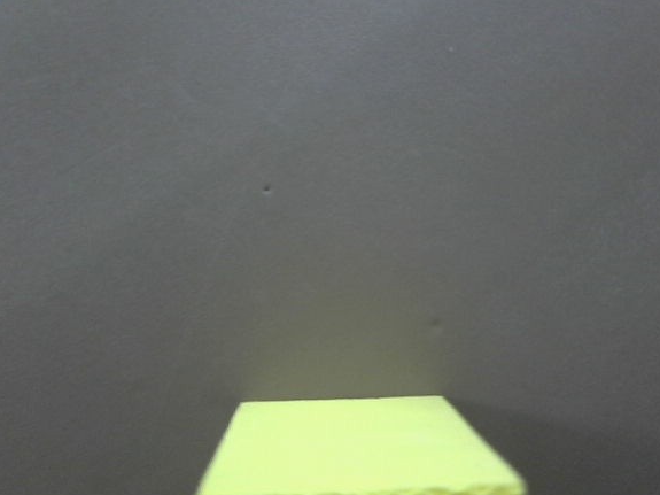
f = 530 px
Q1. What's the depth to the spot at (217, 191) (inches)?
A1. 6.1 inches

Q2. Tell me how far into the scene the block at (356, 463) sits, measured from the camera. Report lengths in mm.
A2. 107 millimetres

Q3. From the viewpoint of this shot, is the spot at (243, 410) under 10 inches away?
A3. Yep

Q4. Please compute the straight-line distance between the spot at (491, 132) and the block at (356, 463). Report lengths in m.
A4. 0.102 metres

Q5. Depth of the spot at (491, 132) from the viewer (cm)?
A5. 15.8 centimetres

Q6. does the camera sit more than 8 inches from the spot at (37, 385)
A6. Nope

